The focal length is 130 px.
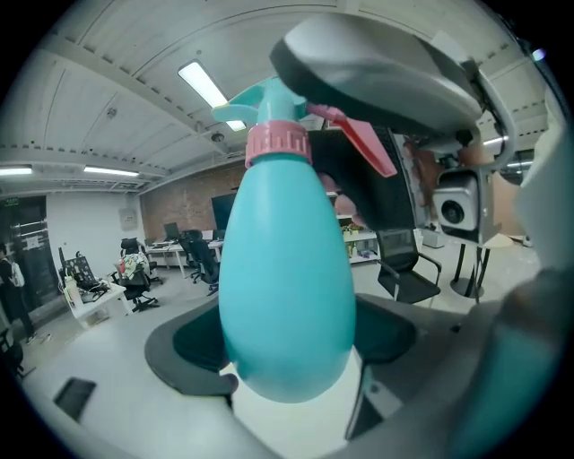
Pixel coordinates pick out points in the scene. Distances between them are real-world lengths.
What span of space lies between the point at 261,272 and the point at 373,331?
4.87 inches

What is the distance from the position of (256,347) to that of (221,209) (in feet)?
9.493

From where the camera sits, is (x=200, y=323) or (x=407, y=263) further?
(x=407, y=263)

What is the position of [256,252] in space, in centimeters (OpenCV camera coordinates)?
(-2.1, 1.7, 9.8)

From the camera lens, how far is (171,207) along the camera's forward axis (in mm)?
3185

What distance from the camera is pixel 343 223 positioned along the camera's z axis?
2.803m

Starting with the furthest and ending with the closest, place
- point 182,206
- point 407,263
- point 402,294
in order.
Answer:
point 182,206 > point 407,263 > point 402,294

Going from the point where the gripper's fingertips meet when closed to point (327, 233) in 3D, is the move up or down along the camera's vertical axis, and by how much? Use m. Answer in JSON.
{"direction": "up", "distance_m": 0.050}

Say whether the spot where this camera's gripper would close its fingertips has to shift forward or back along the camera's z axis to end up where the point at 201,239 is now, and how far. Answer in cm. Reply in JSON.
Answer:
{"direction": "forward", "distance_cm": 155.1}

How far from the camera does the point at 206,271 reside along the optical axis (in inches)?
69.24

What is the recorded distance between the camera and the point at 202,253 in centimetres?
169.4

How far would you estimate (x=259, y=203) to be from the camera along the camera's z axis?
100 mm

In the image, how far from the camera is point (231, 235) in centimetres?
10.6

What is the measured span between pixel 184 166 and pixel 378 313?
448.9 centimetres

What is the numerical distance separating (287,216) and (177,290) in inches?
127.69

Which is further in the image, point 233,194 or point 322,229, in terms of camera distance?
point 233,194

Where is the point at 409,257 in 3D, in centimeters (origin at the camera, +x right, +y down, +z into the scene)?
(130.2, 29.6, 112.0)

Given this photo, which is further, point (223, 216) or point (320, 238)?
point (223, 216)

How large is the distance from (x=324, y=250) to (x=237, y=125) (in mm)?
2197

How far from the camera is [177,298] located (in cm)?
188.1

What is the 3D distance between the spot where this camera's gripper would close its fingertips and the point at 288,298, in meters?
0.013

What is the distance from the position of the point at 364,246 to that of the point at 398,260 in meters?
1.671

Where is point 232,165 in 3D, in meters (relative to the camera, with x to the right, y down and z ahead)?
(-1.263, -1.534, 2.920)

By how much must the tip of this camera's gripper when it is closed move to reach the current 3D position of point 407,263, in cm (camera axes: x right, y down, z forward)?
(128.4, 30.2, 102.0)

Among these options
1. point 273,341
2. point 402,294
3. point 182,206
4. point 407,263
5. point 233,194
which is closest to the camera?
point 273,341

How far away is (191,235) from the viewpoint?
64.69 inches

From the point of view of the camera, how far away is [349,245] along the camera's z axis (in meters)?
2.562
